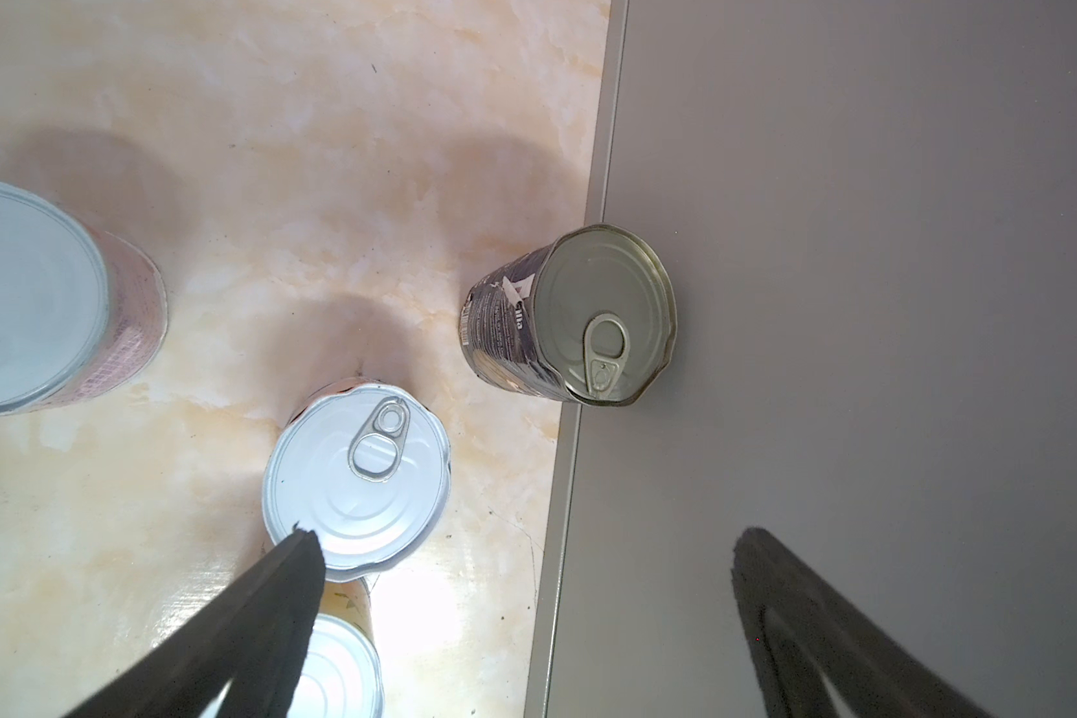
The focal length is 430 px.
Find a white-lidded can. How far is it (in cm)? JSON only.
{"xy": [31, 303], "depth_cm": 14.5}
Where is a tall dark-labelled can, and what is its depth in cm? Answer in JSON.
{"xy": [570, 317], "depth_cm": 17.9}
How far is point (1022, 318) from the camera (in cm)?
11.0
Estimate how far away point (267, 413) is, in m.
0.221
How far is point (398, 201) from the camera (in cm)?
25.7
